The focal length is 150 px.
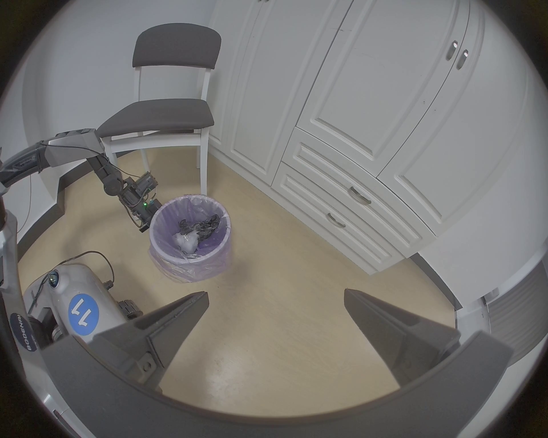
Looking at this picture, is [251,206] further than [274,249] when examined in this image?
Yes

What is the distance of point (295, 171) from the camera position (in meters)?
0.70

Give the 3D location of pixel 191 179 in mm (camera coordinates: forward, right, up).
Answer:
(805, -496, 242)

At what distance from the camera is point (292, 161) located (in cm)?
67.9

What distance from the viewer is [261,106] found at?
60.2 centimetres

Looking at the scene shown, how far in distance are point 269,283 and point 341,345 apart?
0.43 m

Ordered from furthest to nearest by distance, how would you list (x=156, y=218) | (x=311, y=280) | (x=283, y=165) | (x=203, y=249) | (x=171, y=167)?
(x=171, y=167)
(x=283, y=165)
(x=311, y=280)
(x=203, y=249)
(x=156, y=218)

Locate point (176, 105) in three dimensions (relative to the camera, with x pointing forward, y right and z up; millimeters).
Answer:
(419, -380, 445)

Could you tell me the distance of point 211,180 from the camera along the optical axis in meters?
0.85

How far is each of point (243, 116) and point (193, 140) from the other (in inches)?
15.89

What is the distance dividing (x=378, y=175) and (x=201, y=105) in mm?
766

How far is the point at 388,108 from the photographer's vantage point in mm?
348

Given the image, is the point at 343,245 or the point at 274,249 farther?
the point at 343,245

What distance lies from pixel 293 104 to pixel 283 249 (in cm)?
65.7

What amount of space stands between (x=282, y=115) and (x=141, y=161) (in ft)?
3.15

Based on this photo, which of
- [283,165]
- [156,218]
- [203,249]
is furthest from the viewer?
[283,165]

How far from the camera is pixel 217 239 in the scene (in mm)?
438

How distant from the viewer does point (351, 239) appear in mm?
717

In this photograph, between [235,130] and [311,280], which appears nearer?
[311,280]

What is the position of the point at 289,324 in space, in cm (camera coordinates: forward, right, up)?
(50.1, 6.1, -40.8)

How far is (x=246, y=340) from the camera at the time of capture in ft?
1.39

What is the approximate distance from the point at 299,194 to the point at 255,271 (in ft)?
1.45

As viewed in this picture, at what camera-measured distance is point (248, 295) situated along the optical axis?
0.53 meters
